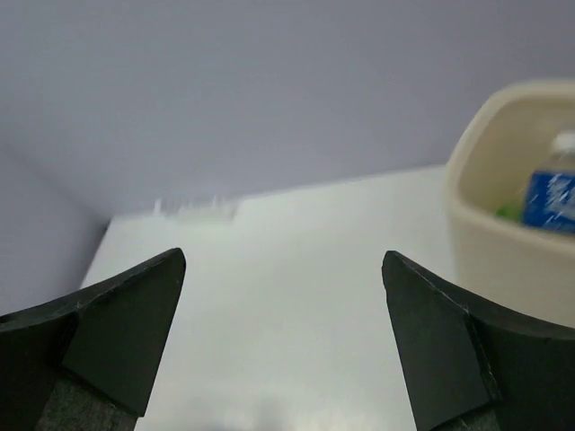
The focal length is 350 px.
Compared with the surface at x=262, y=271, is the blue-labelled bottle closer to the camera?
yes

How far from the camera would you say the bin is? [meters]
It's roughly 0.311 metres from the lens.

Let me know the depth of the surface at x=316, y=74. [meters]
About 0.557 metres from the camera.

